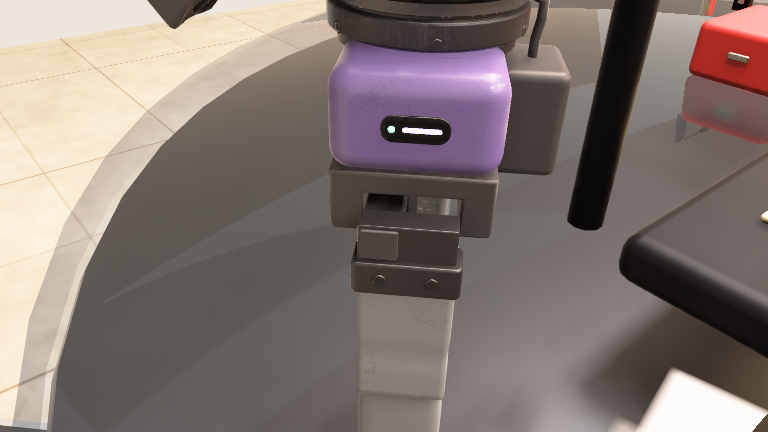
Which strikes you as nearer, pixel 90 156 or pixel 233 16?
pixel 90 156

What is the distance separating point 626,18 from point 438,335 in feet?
0.52

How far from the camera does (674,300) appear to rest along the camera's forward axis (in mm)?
313

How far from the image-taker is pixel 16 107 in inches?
95.28

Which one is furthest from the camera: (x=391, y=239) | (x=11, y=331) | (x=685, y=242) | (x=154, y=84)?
(x=154, y=84)

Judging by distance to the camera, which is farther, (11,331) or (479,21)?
(11,331)

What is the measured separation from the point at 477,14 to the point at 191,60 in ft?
9.82

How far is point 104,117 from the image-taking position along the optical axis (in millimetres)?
2359

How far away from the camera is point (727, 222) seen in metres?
0.34

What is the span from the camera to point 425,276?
17.4cm

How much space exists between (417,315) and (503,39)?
8.4 centimetres

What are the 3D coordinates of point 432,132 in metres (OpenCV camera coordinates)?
(0.013, -0.022, 0.166)

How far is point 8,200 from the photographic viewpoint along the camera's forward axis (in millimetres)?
1843

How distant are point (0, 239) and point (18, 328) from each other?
40.6cm

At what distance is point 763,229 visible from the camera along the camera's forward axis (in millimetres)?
330

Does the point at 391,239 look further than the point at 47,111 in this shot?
No

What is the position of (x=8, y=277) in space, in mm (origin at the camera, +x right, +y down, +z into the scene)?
(-934, 153, 1539)

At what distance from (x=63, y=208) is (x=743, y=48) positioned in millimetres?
1781

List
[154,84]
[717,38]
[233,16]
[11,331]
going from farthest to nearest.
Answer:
[233,16] > [154,84] > [11,331] > [717,38]

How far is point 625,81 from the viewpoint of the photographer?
0.873ft

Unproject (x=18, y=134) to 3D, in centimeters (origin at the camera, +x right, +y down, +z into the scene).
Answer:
(-131.1, -29.2, 221.9)

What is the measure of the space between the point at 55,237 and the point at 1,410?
60.5 cm

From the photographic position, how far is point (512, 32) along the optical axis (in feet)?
0.59
